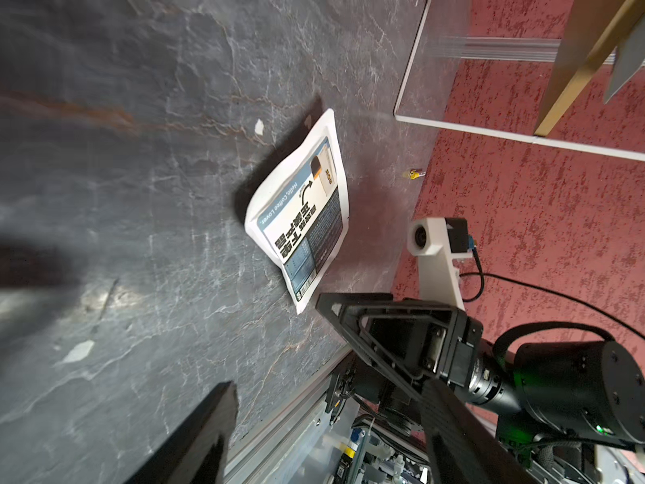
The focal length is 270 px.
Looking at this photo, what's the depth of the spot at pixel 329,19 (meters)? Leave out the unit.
0.170
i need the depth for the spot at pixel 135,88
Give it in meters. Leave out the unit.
0.091
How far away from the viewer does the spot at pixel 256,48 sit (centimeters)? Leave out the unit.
12.8
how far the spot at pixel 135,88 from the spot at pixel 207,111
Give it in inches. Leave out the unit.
1.1
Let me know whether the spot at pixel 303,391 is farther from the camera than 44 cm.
No
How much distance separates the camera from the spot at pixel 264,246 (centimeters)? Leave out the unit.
16.0
